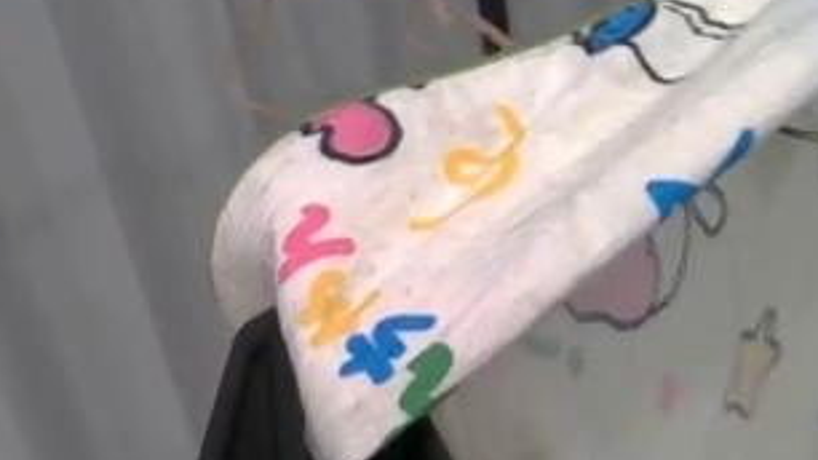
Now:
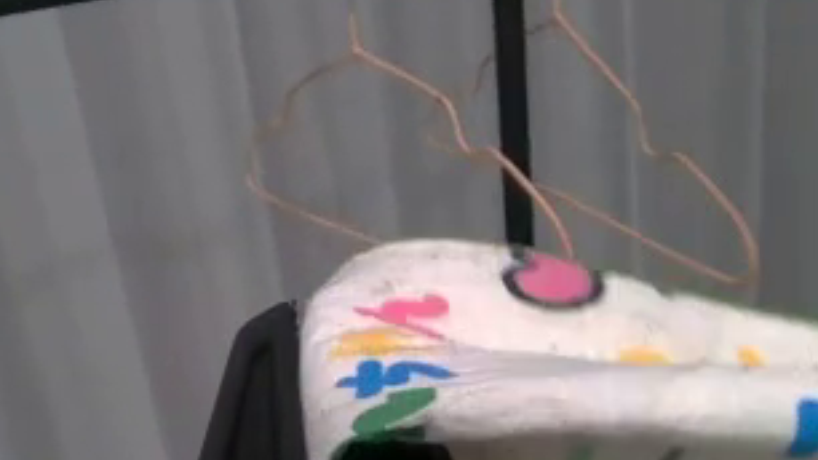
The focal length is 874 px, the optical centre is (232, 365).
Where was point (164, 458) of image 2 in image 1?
[172, 386]
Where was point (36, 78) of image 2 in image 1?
[10, 13]
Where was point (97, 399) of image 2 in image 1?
[101, 333]
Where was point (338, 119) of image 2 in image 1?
[317, 30]
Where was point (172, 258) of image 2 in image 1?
[163, 185]
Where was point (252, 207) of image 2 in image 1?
[239, 127]
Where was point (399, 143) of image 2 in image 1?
[381, 50]
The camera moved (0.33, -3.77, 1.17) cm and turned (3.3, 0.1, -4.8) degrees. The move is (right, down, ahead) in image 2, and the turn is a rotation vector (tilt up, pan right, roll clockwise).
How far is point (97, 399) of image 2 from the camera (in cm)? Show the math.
Match in image 1: (101, 333)
Lens distortion: small
Without the rotation = (101, 333) rotated by (-3.3, -0.1, 4.8) degrees = (101, 372)
Shift in y = 372 - 399 = -27 px
Pixels from centre = 372 - 365 = 7 px
Depth = (focal length * move down - pixels from centre * move ahead) / shift = (874 * (-3.77) - 7 * 1.17) / (-27) = (-3294.98 - 8.19) / (-27) = -3303.17 / (-27) = 122.3 cm
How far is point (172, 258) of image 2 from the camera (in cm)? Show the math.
Match in image 1: (163, 185)
Lens distortion: small
Without the rotation = (163, 185) rotated by (-3.3, -0.1, 4.8) degrees = (175, 232)
Shift in y = 232 - 258 = -26 px
Pixels from centre = 232 - 365 = -133 px
Depth = (focal length * move down - pixels from centre * move ahead) / shift = (874 * (-3.77) - (-133) * 1.17) / (-26) = (-3294.98 - (-155.61)) / (-26) = -3139.37 / (-26) = 120.7 cm
